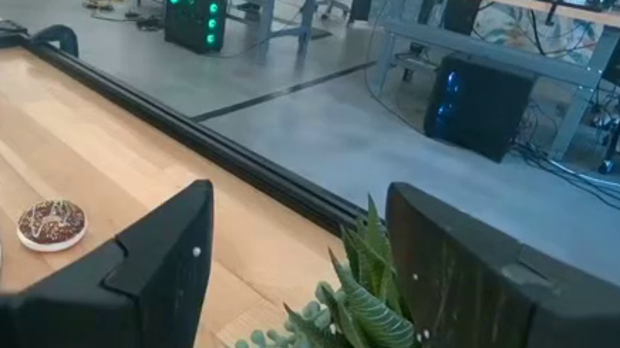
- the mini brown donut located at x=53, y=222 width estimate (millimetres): 49
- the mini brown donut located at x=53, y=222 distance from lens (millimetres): 347
